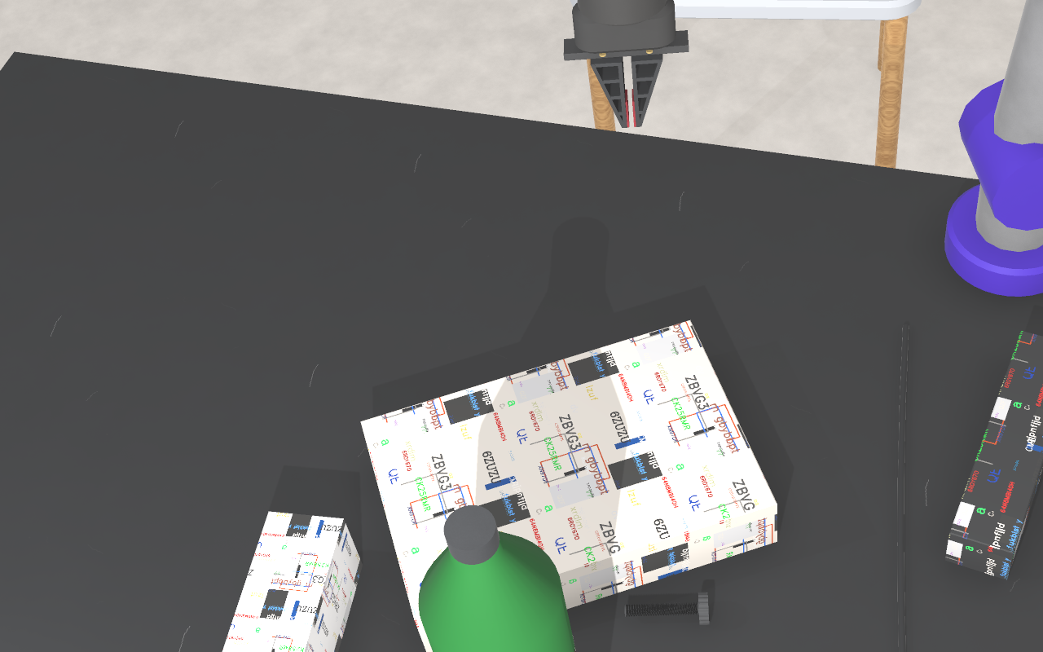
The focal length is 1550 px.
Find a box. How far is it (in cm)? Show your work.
Location: (581, 467)
Endpoints: (391, 538), (740, 427)
Size in pixels = sqrt((740 - 391)^2 + (538 - 427)^2) = 366 px
Actual size ≈ 28.3 cm
Depth = focal length * actual size / size in pixels = 1550 * 28.3 / 366 = 119.8 cm
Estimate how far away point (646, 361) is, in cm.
126.0
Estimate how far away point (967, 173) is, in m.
2.301
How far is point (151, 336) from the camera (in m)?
1.422
